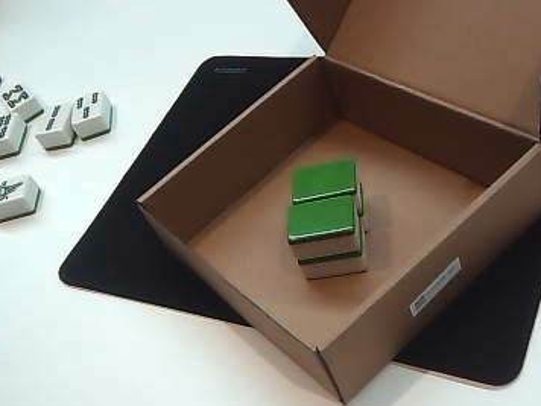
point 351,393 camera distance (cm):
40.4
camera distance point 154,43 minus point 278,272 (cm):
28.4
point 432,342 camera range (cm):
41.5
